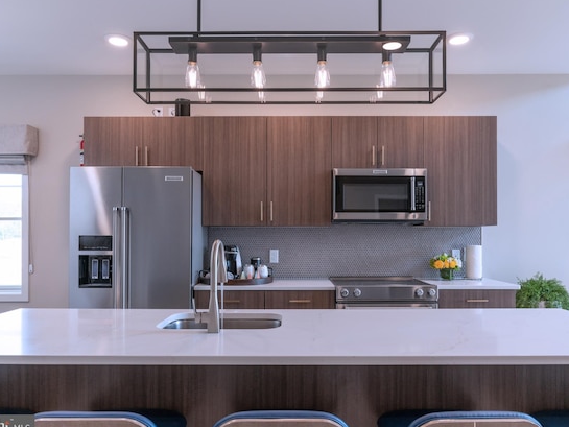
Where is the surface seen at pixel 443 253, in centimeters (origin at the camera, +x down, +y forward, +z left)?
(36, 371, -144)

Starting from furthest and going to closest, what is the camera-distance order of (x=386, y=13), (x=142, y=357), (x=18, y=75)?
(x=18, y=75) > (x=386, y=13) > (x=142, y=357)

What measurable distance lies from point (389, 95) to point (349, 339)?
9.19 feet

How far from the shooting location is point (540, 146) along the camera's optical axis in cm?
369

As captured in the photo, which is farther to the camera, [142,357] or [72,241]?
[72,241]

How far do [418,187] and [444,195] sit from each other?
266 mm

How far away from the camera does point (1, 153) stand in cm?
371

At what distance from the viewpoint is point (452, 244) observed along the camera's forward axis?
3.72 meters

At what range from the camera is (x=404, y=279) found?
360cm

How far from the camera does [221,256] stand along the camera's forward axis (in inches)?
68.2

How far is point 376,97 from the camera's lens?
2026 mm

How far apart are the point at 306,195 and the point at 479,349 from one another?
222 centimetres

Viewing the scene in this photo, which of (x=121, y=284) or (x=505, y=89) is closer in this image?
(x=121, y=284)

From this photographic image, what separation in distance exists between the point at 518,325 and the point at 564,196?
257 cm

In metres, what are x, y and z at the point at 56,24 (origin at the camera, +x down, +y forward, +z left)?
(-1.30, 2.90, 1.57)

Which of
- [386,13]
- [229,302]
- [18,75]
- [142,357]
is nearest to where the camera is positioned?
[142,357]

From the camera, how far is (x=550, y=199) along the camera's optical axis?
12.1 ft

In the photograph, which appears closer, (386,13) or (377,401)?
(377,401)

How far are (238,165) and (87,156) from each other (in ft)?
4.06

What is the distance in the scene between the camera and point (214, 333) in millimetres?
1638

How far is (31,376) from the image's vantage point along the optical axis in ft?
4.96

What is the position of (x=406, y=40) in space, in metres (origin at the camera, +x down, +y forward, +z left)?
(-0.72, 1.72, -0.51)

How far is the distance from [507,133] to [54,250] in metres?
4.24
